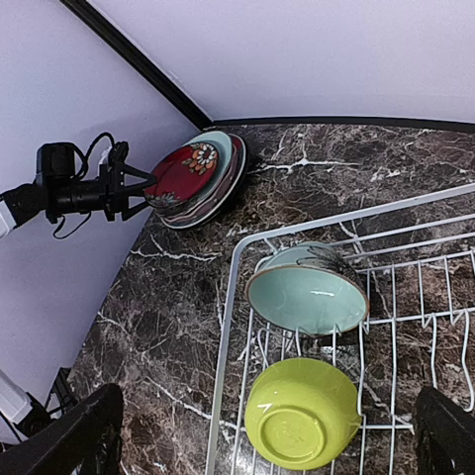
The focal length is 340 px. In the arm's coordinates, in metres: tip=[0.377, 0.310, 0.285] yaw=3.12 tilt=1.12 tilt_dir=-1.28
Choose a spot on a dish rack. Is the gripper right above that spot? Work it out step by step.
Dish rack: at (460, 266)
Going straight down, the gripper lands at: (412, 417)
Gap right in the image ≈ 0.080 m
Gap up in the image ≈ 0.148 m
Image right, in the arm's axes = (cos(yaw), sin(yaw)) = (cos(3.12), sin(3.12)) = (-1.000, 0.022)
Image up, in the arm's axes = (-sin(yaw), cos(yaw)) = (-0.022, -1.000)
Move = gap right × image right + gap up × image up = 0.080 × (-1.000, 0.022) + 0.148 × (-0.022, -1.000) = (-0.083, -0.146) m
New position = tip + move = (0.377, 0.310) + (-0.083, -0.146) = (0.294, 0.164) m
Distance to move = √((-0.083)² + (-0.146)²) = 0.168 m
Lined up (within 0.02 m)? 0.168 ≥ 0.02, so no
